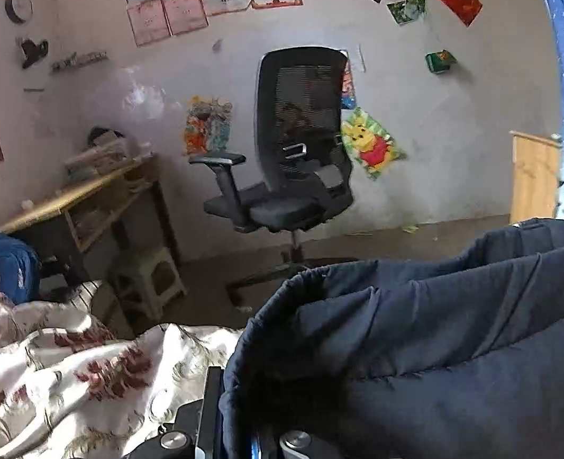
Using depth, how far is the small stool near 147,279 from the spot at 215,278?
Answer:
~0.4m
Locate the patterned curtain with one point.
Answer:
I don't see a patterned curtain.
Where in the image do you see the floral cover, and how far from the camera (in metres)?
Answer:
42,401, 0.3m
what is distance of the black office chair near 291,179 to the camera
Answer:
~1.0m
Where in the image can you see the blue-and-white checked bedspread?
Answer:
This photo doesn't show any blue-and-white checked bedspread.
